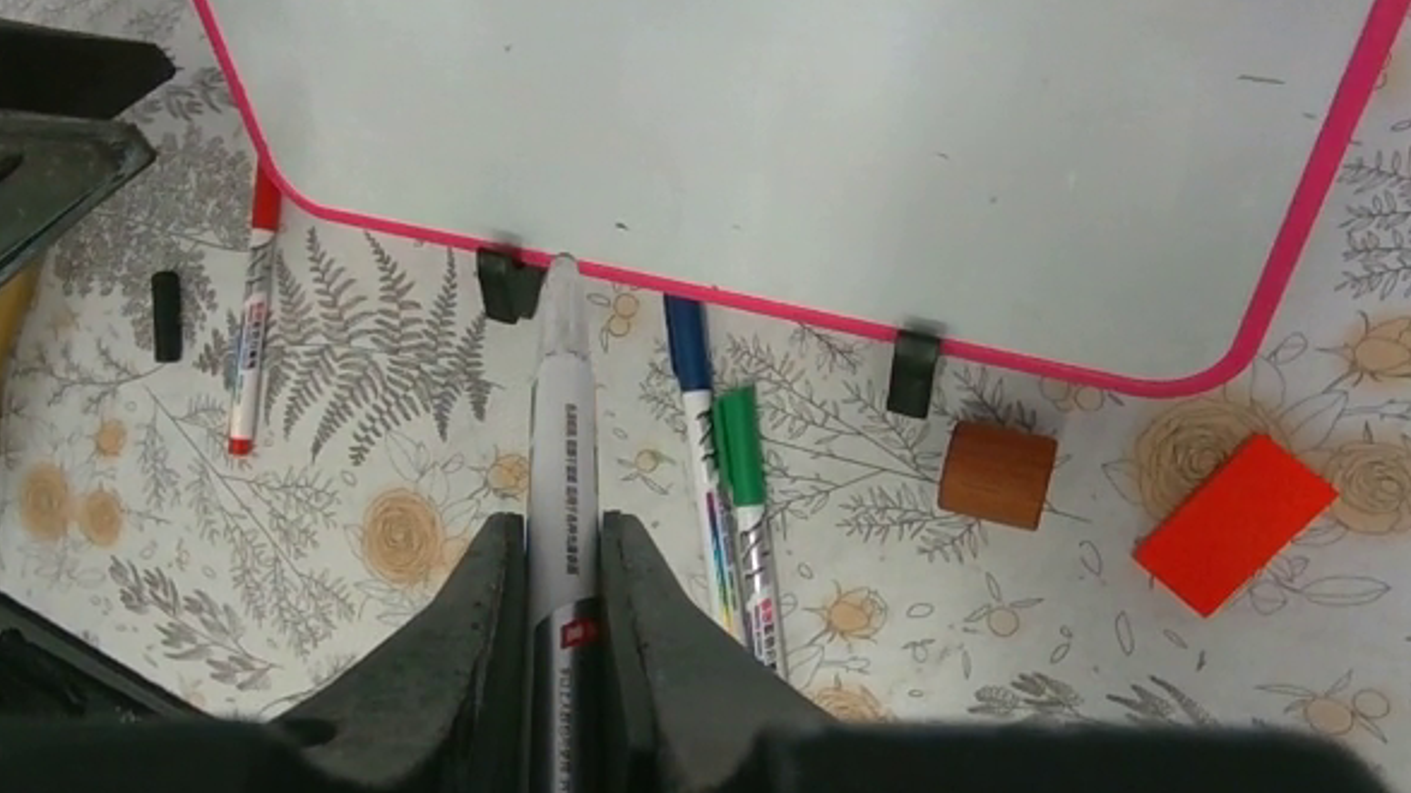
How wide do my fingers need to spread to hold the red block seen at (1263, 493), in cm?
2.6 cm

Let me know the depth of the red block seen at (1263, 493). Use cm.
Its depth is about 29.3 cm.

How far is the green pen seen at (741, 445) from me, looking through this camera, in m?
Roughly 0.361 m.

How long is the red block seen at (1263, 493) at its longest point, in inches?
1.9 in.

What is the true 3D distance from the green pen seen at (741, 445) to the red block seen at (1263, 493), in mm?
It comes to 154 mm.

